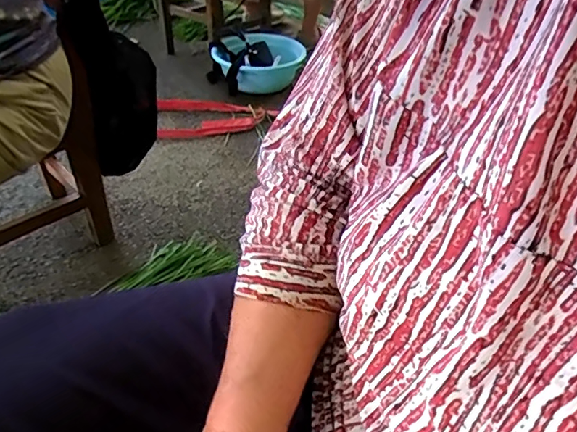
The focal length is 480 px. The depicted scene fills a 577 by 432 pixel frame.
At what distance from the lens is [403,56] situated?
0.681ft

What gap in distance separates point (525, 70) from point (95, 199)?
0.97 metres

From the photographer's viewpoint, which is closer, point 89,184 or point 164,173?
point 89,184

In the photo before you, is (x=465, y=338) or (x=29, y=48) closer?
(x=465, y=338)

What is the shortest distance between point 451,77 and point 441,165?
0.120ft

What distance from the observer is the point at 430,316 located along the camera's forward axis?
209 mm

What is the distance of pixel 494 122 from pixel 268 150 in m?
0.17

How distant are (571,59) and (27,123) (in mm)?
706

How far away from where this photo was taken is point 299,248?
28.2 cm

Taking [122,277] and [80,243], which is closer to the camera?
[122,277]

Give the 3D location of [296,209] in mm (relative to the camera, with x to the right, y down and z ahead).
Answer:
(5, -4, 293)

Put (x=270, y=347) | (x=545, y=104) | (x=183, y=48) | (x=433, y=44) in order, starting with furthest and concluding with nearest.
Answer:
(x=183, y=48)
(x=270, y=347)
(x=433, y=44)
(x=545, y=104)

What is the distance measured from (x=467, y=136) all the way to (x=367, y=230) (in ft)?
0.22

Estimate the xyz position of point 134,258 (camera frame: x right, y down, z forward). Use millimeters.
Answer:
(-330, 91, 1023)

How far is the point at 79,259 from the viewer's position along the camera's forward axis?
1016 mm

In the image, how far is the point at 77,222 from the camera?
1.08 metres

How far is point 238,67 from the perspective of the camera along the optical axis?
1586mm

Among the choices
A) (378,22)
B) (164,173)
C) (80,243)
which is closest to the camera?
(378,22)

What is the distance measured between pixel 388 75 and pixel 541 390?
5.68 inches

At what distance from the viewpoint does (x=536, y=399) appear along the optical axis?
0.19m

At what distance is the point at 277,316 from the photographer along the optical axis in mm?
272

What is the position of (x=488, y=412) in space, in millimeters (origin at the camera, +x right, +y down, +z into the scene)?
(84, 83, 201)

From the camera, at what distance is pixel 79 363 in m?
0.30
